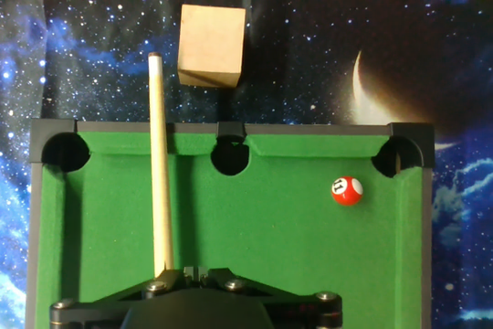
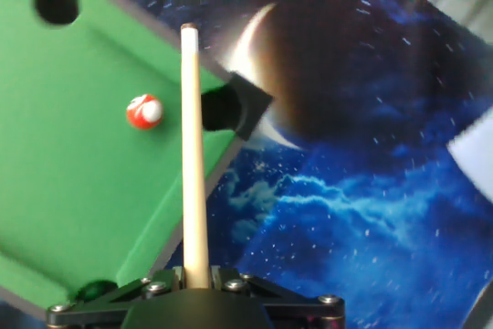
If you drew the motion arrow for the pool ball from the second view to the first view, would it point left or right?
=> Right.
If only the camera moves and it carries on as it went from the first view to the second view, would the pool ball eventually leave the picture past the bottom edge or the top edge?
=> The top edge.
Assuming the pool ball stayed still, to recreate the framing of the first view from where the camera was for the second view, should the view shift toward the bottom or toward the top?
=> Toward the top.
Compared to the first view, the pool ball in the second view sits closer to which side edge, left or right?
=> Left.
